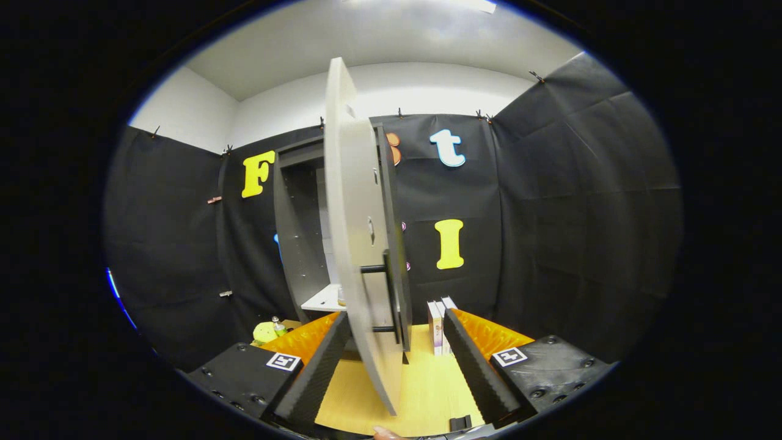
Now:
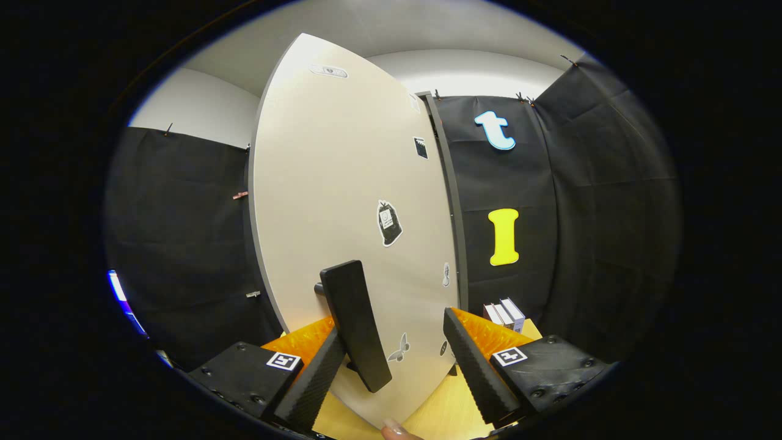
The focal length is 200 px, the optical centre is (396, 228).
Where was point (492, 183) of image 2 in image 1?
[440, 196]
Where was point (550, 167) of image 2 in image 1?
[498, 181]
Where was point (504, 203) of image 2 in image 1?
[451, 214]
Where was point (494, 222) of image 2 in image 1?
[440, 231]
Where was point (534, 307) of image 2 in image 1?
[485, 306]
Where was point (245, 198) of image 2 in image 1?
[218, 203]
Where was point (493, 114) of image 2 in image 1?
[449, 132]
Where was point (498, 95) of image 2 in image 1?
[458, 113]
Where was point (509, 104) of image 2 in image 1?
[466, 121]
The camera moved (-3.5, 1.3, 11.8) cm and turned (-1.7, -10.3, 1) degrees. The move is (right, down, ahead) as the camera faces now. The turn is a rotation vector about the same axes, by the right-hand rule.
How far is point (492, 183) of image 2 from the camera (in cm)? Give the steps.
Match in image 1: (440, 196)
Lens distortion: too large to triangulate
Estimated depth ≈ 75.0 cm
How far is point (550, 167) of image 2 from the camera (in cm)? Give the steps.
Match in image 1: (498, 181)
Lens distortion: too large to triangulate
Estimated depth ≈ 68.7 cm
